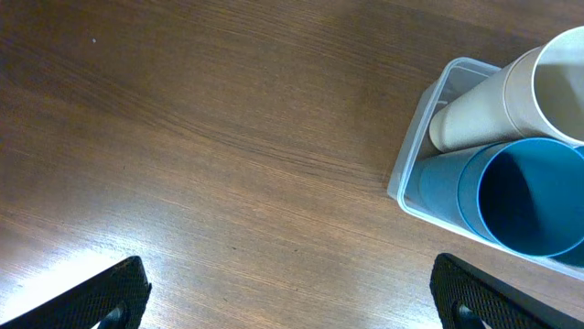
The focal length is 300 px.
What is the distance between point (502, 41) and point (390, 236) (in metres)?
0.323

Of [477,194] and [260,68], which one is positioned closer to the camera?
[477,194]

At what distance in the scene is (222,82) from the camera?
446 millimetres

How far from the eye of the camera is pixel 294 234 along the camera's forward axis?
1.430ft

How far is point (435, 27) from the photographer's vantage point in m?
0.428

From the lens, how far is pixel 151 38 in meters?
0.454

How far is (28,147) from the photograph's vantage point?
46.4 centimetres

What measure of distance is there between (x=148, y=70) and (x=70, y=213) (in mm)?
254

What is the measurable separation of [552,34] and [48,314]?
59.2 cm

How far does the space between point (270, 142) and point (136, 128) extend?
20.7 cm

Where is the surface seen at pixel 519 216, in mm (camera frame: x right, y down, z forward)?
(216, 50, 279)

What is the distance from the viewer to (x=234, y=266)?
0.441 meters

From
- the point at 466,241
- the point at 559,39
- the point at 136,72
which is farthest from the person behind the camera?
the point at 136,72

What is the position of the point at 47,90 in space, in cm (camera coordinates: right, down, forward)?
(-38.5, -11.7, 46.4)

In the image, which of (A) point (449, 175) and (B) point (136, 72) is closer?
(A) point (449, 175)

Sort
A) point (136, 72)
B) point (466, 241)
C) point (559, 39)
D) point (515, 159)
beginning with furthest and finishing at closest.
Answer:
point (136, 72) → point (466, 241) → point (515, 159) → point (559, 39)

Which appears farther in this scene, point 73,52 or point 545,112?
point 73,52

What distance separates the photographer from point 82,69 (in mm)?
460

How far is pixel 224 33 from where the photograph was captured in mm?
447

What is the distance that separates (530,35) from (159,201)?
59.2cm

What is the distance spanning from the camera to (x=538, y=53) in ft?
0.716

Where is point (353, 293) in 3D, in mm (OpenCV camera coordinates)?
(90, 188, 429)

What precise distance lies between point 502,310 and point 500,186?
31.2 centimetres
